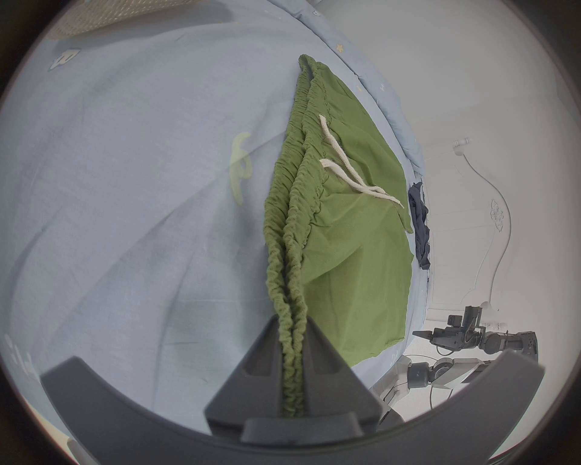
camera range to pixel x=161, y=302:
7 cm
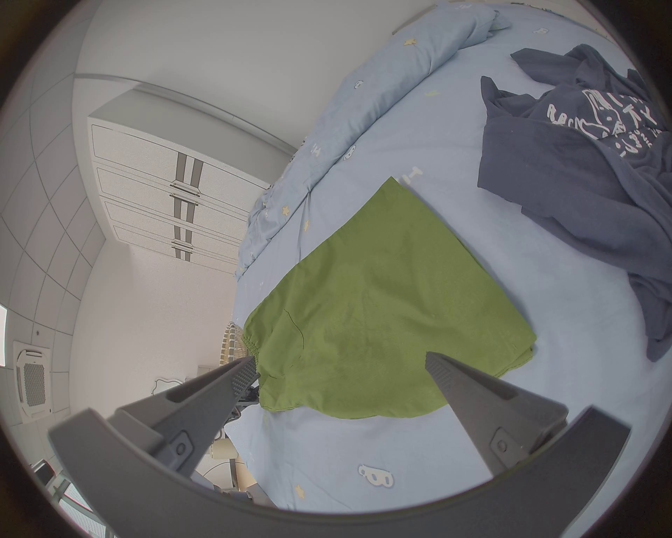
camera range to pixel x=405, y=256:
21 cm
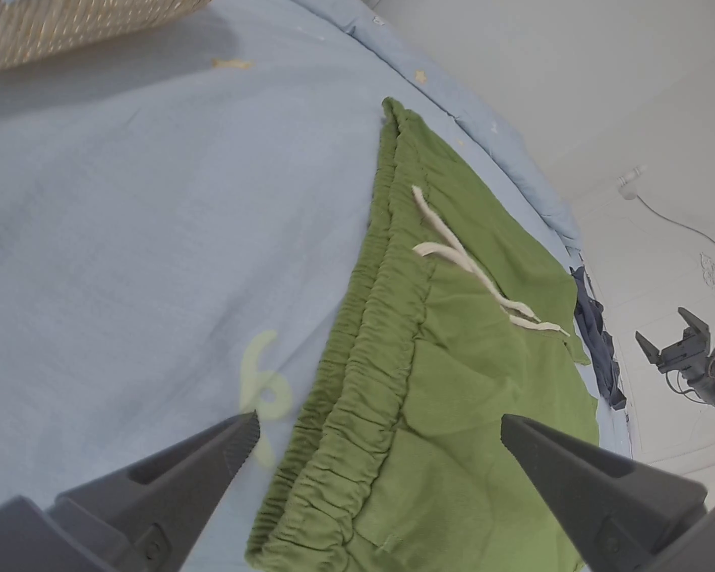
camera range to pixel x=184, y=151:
11 cm
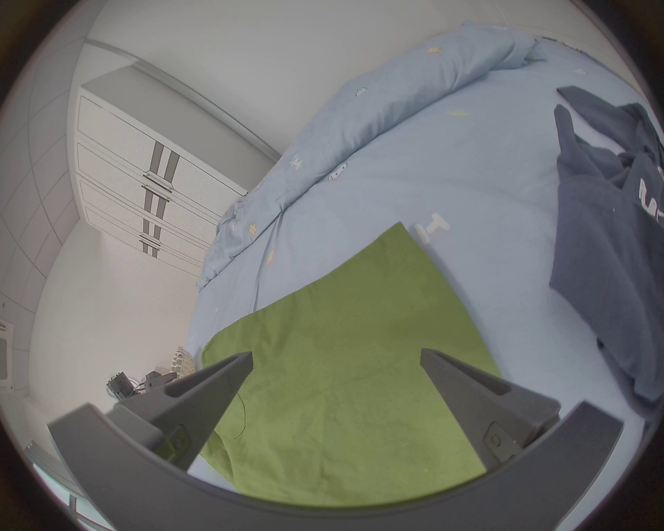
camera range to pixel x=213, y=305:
57 cm
